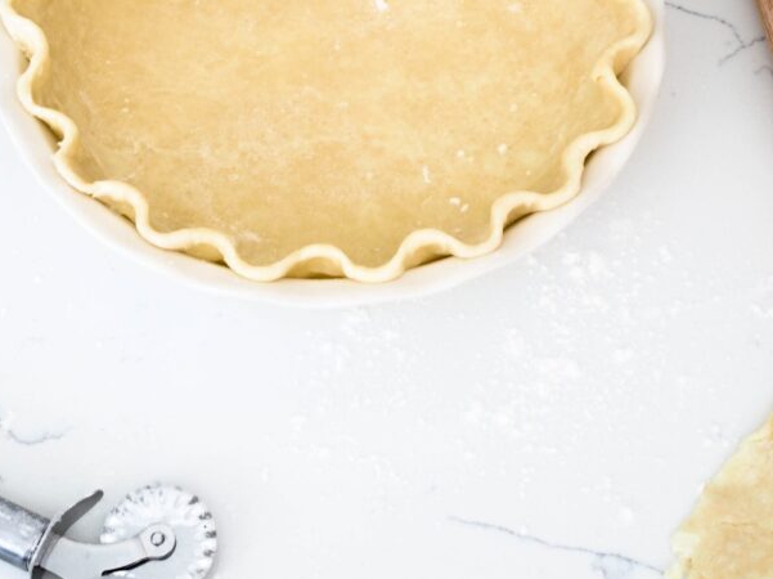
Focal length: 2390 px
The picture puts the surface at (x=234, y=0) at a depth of 1000 mm.
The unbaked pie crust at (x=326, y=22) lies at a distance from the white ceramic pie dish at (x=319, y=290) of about 150 mm.
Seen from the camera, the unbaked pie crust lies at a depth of 996 mm.
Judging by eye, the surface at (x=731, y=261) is 935 mm from the camera.
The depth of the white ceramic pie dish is 880 mm.
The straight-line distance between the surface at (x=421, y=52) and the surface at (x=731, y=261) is 152 mm.
